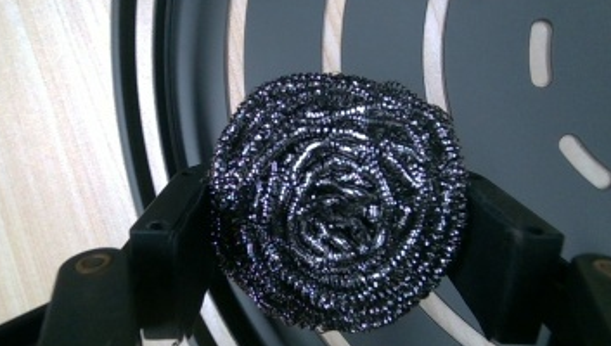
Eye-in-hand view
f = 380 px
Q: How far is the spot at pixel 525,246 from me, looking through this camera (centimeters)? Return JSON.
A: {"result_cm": 6}
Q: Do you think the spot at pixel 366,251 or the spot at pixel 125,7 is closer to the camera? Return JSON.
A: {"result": "spot at pixel 366,251"}
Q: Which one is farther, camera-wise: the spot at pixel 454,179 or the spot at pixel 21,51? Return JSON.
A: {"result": "spot at pixel 21,51"}
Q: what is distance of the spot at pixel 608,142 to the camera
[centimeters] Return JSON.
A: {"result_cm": 15}
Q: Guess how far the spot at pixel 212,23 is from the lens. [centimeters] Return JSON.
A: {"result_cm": 15}
